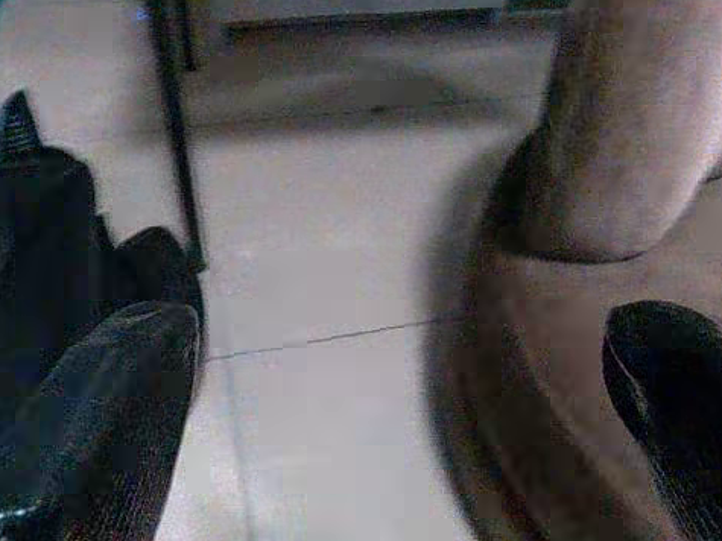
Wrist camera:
Work out how far the spot at pixel 303,385 is from the camera's viewpoint.
A) 550 millimetres
B) 1337 millimetres
C) 353 millimetres
D) 858 millimetres
D
The spot at pixel 266,287 — depth?
A) 478 millimetres
B) 961 millimetres
B
Taking the spot at pixel 560,167 as the closer one, how much farther is the spot at pixel 444,453?
A) 515 millimetres
B) 317 millimetres
B
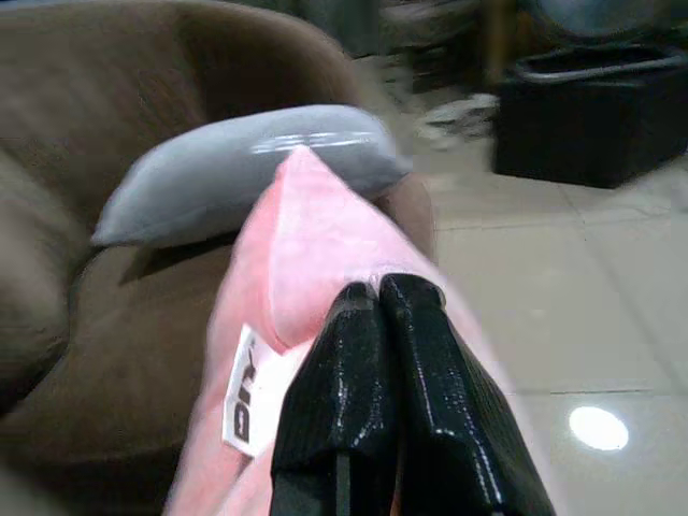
Work out how far the spot at pixel 120,214 is from the camera's viewpoint.
A) 246 millimetres
B) 371 millimetres
C) 560 millimetres
D) 845 millimetres
C
The spot at pixel 577,395 — depth?
A) 1193 millimetres
B) 1750 millimetres
C) 814 millimetres
C
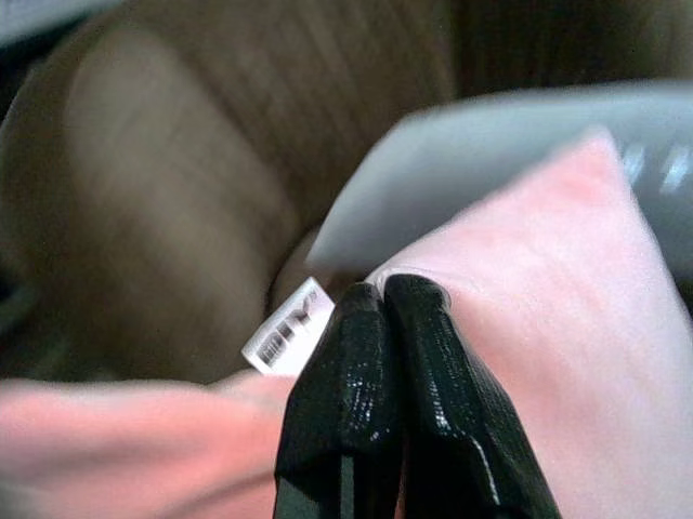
Work out how far the spot at pixel 552,195 is from the camera's viewpoint.
A) 194 millimetres
B) 294 millimetres
A
The spot at pixel 386,285 — depth?
A) 178 millimetres
B) 47 millimetres
C) 91 millimetres
D) 24 millimetres
C
